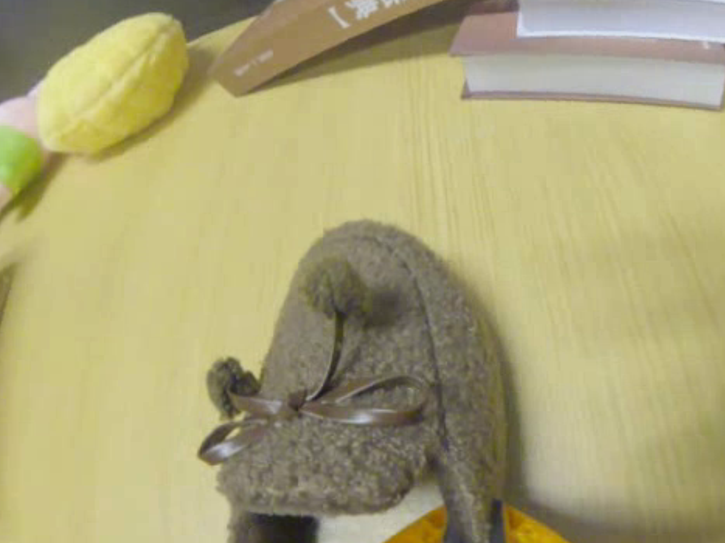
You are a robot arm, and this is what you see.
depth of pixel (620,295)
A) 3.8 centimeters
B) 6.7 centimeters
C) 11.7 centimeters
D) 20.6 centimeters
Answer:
D
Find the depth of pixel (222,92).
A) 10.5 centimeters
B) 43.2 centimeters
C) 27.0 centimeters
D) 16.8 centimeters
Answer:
B
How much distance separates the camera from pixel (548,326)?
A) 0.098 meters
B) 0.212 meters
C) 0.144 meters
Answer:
B
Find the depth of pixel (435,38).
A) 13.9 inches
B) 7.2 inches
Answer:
A
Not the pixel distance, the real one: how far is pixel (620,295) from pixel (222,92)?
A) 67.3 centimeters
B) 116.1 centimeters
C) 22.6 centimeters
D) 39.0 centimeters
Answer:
D
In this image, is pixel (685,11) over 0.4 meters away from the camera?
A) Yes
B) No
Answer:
B
